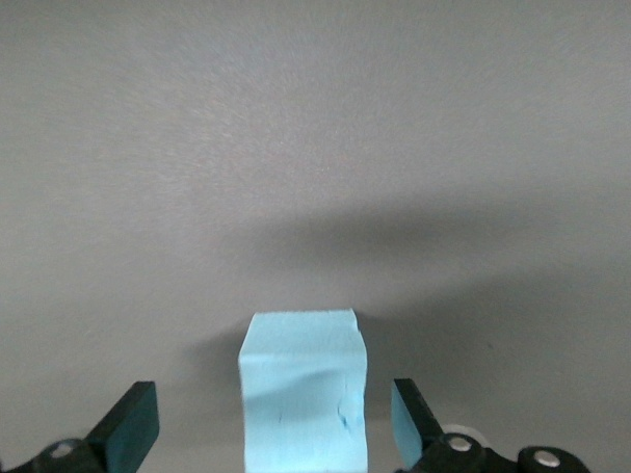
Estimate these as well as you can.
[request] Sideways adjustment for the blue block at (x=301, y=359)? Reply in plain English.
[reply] Relative to the jaws, the side-to-side position of the blue block at (x=301, y=359) is 1.0cm to the right.
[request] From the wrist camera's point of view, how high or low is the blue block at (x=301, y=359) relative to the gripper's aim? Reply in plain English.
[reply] In the eye-in-hand camera, the up/down gap between the gripper's aim and the blue block at (x=301, y=359) is 1.5cm up.
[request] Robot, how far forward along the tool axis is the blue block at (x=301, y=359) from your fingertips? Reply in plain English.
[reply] Measured along the approach axis, the fingertips are short of the blue block at (x=301, y=359) by 1.4cm.
